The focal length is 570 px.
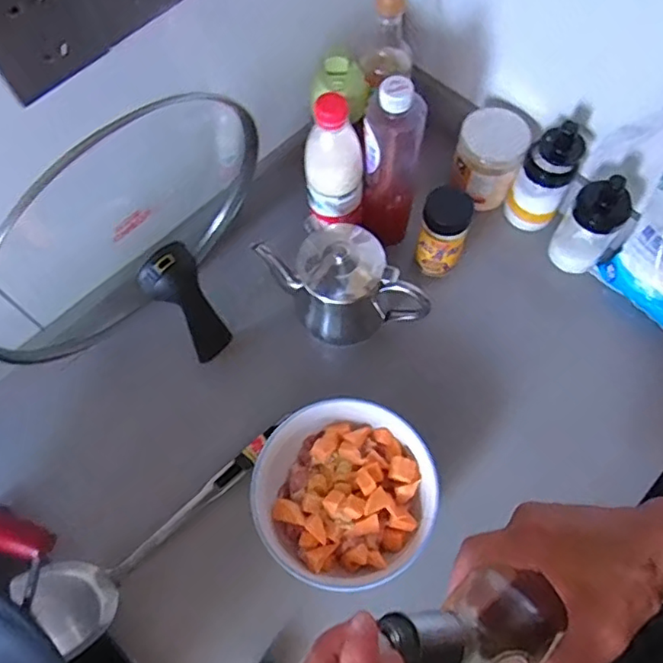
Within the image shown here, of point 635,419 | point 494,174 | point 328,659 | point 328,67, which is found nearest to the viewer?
point 328,659

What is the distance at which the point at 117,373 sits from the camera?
33.53 inches

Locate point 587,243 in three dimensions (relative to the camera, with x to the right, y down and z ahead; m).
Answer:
(0.320, -0.109, 0.714)

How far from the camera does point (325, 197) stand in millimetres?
652

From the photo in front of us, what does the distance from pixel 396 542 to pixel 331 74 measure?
0.516 metres

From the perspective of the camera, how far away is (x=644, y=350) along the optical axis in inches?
31.00

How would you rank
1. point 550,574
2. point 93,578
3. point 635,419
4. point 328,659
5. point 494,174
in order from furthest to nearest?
point 635,419
point 494,174
point 93,578
point 550,574
point 328,659

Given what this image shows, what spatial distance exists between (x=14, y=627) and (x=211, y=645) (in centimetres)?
18.2

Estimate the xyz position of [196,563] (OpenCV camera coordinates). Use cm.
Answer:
(-14.3, 24.6, 60.3)

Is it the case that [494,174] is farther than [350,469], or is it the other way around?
[494,174]

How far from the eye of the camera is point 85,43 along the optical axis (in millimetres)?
470

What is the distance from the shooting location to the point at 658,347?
30.58 inches

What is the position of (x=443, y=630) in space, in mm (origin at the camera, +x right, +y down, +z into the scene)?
(59, 158, 296)

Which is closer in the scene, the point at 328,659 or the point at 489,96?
the point at 328,659

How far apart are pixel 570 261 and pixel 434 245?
7.24 inches

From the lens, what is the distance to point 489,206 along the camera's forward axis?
770mm

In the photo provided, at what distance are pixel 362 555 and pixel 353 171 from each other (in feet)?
1.317

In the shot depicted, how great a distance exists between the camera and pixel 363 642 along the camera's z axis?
0.862 ft

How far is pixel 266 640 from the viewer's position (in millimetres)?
567

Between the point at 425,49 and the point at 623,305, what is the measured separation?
17.03 inches

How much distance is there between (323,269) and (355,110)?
0.202 meters

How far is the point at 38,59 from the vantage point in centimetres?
44.8

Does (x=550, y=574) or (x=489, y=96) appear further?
(x=489, y=96)
